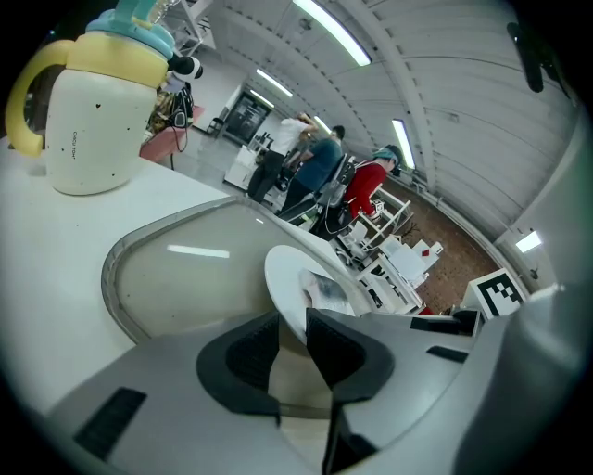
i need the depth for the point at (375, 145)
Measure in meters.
I'd say 3.331 m.
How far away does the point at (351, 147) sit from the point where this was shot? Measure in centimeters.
Estimated at 456.4 cm.
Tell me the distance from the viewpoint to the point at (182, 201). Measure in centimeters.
Roughly 15.1 cm.
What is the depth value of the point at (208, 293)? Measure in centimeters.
About 9.7 cm.
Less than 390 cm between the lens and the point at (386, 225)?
Yes.
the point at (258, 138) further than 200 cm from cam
Yes.
